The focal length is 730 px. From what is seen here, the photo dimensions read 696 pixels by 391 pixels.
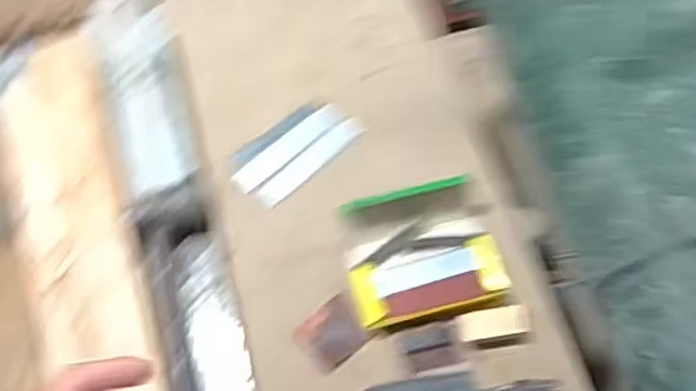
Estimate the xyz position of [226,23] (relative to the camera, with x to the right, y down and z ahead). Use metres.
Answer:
(-0.136, -0.192, 0.814)

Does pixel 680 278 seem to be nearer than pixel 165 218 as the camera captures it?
No

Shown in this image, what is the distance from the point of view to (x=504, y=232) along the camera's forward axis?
68.9 centimetres

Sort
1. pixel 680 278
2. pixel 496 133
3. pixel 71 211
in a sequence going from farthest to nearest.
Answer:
1. pixel 496 133
2. pixel 680 278
3. pixel 71 211

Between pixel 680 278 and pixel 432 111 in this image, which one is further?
pixel 680 278

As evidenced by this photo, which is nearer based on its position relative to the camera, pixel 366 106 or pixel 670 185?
pixel 366 106

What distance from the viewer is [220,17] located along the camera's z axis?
2.682ft

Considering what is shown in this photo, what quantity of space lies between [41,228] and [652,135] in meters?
0.691

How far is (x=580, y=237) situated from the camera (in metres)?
0.930

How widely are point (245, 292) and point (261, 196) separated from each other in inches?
3.80

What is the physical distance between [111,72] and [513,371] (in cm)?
50.8

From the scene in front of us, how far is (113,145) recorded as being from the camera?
29.44 inches

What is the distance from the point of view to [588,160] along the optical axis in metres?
0.927

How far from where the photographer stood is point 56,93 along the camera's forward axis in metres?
0.744

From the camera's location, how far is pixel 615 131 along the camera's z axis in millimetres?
904

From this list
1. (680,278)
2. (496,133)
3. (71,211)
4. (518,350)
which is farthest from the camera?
(496,133)

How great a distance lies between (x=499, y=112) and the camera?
1.017 metres

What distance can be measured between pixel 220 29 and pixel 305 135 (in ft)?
0.562

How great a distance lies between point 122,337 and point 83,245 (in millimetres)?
102

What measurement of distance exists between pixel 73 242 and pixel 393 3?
41.7 cm

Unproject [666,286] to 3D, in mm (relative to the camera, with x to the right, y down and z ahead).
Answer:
(354, 101, 812)

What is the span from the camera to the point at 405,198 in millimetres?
667

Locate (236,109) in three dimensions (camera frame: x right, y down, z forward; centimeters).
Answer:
(-11.5, -9.0, 75.9)
